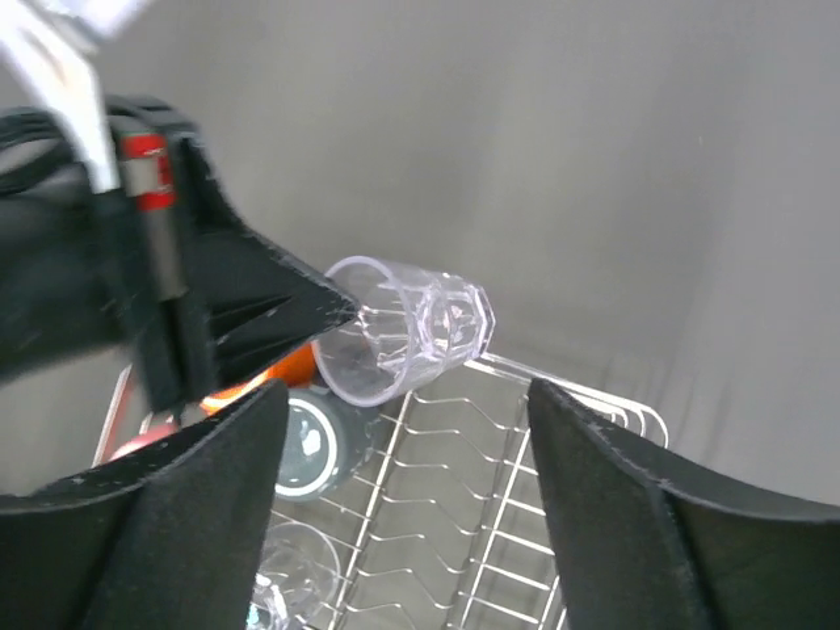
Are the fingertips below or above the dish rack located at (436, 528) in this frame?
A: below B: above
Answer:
B
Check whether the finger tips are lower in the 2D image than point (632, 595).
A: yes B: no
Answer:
B
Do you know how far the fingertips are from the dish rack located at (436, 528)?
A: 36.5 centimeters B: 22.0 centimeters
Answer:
A
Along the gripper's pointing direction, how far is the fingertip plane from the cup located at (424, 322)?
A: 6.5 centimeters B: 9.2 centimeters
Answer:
A
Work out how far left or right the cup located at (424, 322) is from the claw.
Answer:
0.6 centimeters right.
